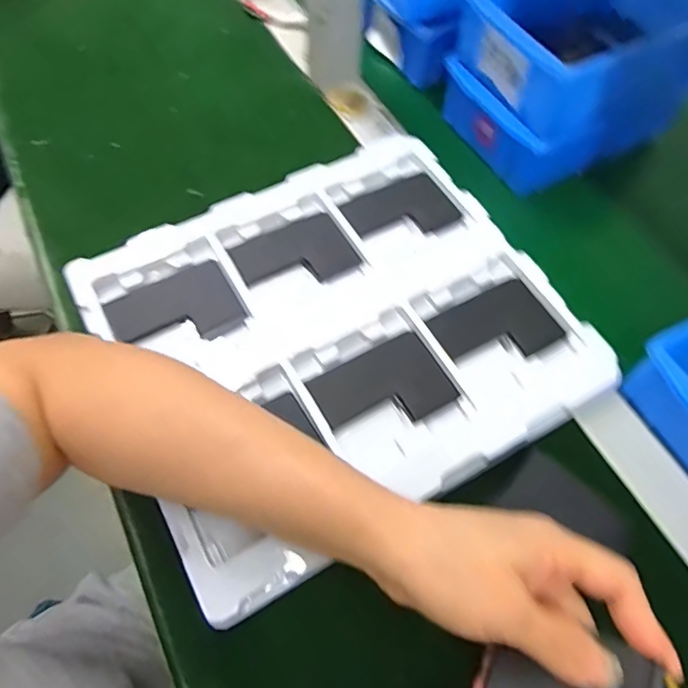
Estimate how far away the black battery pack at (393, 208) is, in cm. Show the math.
Opposite edges: (355, 232), (446, 195)
Actual size ≈ 8.4 cm
Size in pixels = √((446 - 355)² + (232 - 195)²) = 98 px
Focal length ≈ 520 px
Depth = focal length · actual size / size in pixels = 520 · 8.4 / 98 = 44.6 cm
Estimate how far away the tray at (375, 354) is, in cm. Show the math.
Opposite edges: (166, 527), (607, 343)
Actual size ≈ 35.3 cm
Size in pixels = √((607 - 166)² + (527 - 343)²) = 478 px
Depth = focal length · actual size / size in pixels = 520 · 35.3 / 478 = 38.4 cm
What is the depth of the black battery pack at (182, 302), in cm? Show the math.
Opposite edges: (115, 338), (231, 286)
Actual size ≈ 9.5 cm
Size in pixels = √((231 - 115)² + (338 - 286)²) = 127 px
Depth = focal length · actual size / size in pixels = 520 · 9.5 / 127 = 38.9 cm
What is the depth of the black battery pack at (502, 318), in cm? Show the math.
Opposite edges: (446, 352), (543, 305)
Actual size ≈ 8.1 cm
Size in pixels = √((543 - 446)² + (352 - 305)²) = 108 px
Depth = focal length · actual size / size in pixels = 520 · 8.1 / 108 = 39.0 cm
